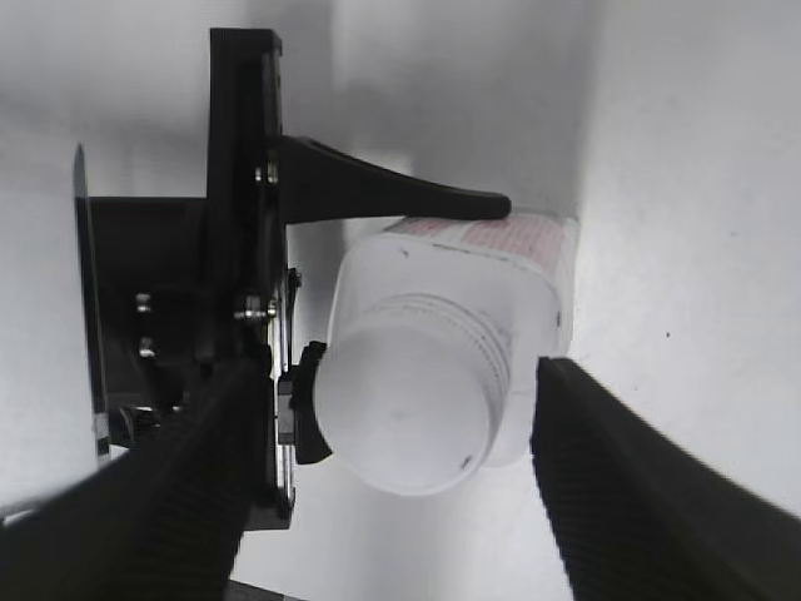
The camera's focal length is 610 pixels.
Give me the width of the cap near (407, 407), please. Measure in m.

0.036

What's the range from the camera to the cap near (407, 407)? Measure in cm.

12.3

